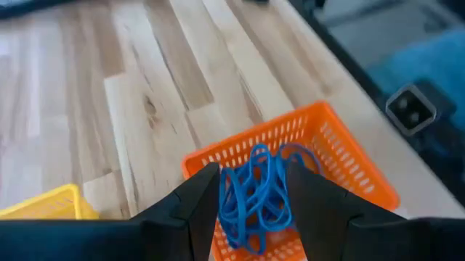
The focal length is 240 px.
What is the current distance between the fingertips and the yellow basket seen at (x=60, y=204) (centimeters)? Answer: 20.2 centimetres.
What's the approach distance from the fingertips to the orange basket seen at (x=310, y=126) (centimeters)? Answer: 14.1 centimetres.
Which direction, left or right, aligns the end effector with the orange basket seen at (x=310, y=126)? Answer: Right.
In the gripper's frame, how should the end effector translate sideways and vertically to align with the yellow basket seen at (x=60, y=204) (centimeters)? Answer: Left: 16.8 centimetres, down: 7.8 centimetres.
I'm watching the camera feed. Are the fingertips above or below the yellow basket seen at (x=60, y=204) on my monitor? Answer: Above.
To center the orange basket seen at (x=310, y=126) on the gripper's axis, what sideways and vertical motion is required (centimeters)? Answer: Right: 7.1 centimetres, down: 2.4 centimetres.
